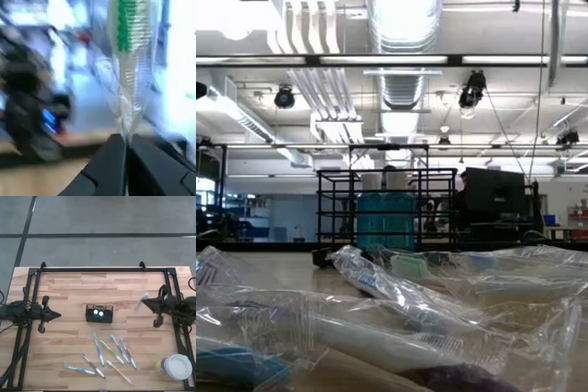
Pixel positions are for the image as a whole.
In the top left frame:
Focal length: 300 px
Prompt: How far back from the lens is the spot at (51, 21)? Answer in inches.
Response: about 157.0 in

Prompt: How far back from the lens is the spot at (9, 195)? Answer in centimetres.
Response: about 61.7 cm

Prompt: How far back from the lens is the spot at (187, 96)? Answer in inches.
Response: about 162.5 in

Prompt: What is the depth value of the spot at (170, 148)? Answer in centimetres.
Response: about 80.4 cm

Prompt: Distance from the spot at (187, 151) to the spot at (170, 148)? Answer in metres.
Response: about 0.047 m

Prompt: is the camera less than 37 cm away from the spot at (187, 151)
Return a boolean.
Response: false

